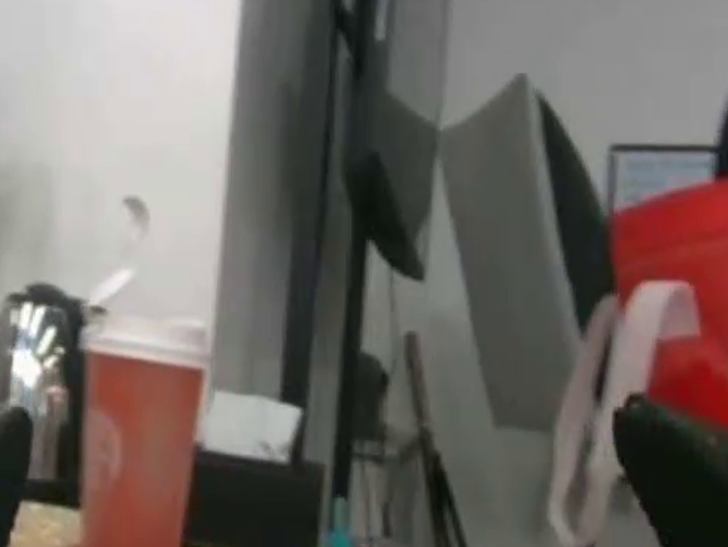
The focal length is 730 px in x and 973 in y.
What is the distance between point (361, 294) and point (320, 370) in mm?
215

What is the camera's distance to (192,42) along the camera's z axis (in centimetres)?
105.5

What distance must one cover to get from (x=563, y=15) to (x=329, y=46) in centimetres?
239.4

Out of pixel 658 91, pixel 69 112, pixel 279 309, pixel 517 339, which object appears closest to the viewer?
pixel 69 112

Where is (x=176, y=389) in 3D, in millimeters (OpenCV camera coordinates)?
(-119, 55, 443)

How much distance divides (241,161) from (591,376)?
2.257 ft

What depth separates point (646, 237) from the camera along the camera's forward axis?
447 millimetres

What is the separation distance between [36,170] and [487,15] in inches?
103.02

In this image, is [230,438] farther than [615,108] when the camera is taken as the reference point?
No

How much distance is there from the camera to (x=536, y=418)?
2110 mm

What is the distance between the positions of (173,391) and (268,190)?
77.3 centimetres

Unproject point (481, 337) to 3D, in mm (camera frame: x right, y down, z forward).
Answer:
(342, 149, 2228)

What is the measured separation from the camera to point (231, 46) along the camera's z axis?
3.433 ft

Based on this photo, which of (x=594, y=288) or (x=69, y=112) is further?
(x=594, y=288)

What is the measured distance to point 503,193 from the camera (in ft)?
6.464

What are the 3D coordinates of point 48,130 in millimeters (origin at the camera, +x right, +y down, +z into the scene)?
(-489, -167, 1076)

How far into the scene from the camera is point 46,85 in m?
1.083

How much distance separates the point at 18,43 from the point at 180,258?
0.382 m

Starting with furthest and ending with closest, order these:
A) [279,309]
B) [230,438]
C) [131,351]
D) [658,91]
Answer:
[658,91] → [279,309] → [230,438] → [131,351]

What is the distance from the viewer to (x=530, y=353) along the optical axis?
2.025 metres

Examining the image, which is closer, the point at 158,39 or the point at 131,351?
the point at 131,351

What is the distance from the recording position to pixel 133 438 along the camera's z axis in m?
0.433

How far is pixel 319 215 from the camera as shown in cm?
113.5
